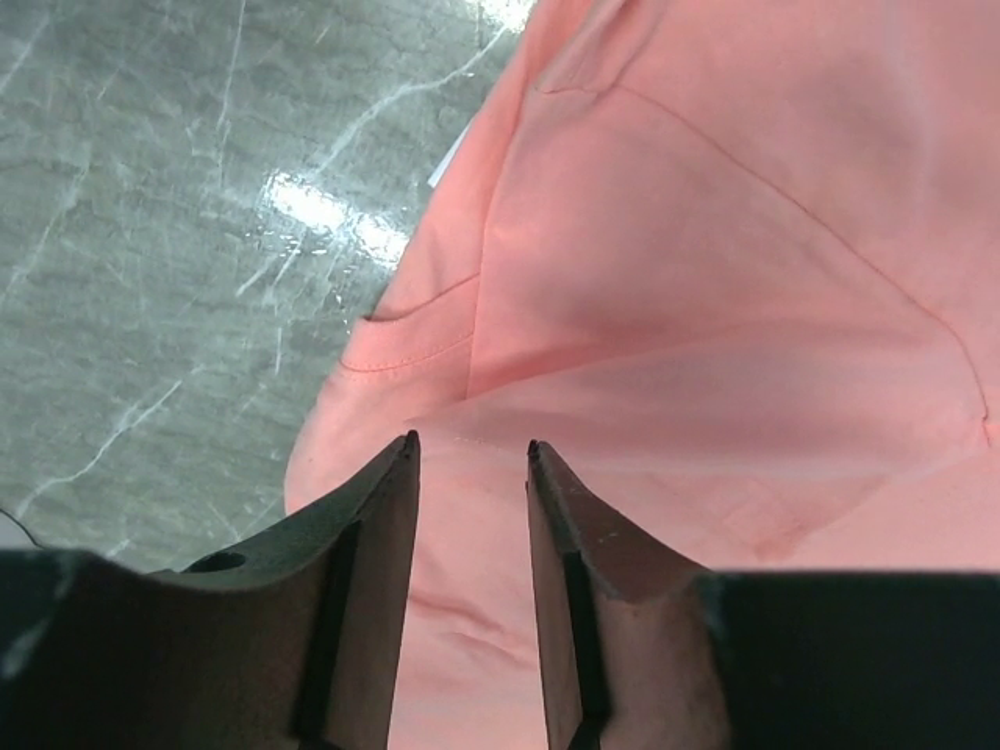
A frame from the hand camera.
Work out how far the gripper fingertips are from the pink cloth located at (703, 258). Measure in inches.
about 4.4 inches
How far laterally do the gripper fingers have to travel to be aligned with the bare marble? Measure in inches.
left 3.7 inches
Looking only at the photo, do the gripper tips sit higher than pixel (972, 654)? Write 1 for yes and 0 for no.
1
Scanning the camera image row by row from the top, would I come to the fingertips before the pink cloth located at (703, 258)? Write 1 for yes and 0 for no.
0
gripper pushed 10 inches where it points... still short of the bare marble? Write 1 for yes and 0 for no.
0
